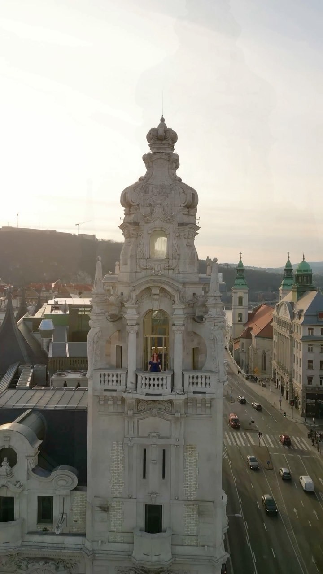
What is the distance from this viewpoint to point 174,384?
23.8 metres

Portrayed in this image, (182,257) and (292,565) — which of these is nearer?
(182,257)

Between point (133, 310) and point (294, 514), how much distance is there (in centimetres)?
3573

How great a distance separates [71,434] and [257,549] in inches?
933

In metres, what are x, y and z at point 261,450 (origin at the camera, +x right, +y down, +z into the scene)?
(15.13, 24.85, 62.44)

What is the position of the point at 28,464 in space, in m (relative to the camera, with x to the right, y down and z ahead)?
(-7.67, 10.29, 23.83)

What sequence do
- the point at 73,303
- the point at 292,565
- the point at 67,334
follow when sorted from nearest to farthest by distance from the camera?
the point at 292,565 < the point at 67,334 < the point at 73,303

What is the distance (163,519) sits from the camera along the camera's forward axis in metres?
23.5

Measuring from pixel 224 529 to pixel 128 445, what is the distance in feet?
25.0

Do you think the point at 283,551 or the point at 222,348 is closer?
the point at 222,348

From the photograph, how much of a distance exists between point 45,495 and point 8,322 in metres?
29.2

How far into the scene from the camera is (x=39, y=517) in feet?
79.2

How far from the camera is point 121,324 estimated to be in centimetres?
2578

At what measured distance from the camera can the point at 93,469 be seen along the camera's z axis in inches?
945

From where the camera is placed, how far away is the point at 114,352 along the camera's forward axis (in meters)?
26.3

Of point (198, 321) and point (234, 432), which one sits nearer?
point (198, 321)

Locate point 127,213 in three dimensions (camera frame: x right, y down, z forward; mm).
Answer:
(-2144, -4643, 26078)

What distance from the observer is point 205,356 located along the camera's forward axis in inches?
1026

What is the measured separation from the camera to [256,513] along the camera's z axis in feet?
148

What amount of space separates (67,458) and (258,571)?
2135 cm

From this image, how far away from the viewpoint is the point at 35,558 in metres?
23.8

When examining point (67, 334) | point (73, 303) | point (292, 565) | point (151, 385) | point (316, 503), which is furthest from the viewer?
point (73, 303)

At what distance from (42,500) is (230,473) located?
36175 mm
